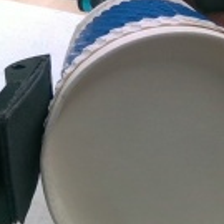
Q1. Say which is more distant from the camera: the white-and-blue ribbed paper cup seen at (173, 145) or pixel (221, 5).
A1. Pixel (221, 5) is further.

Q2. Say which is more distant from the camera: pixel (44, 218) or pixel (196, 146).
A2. Pixel (44, 218) is further.

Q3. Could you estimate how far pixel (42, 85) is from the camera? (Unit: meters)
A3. It's about 0.09 m away.

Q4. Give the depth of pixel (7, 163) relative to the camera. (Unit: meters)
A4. Pixel (7, 163) sits about 0.08 m away.

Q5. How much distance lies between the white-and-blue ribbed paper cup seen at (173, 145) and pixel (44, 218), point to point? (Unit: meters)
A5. It comes to 0.17 m.

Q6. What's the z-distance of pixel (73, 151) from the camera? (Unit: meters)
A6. 0.08 m, roughly.

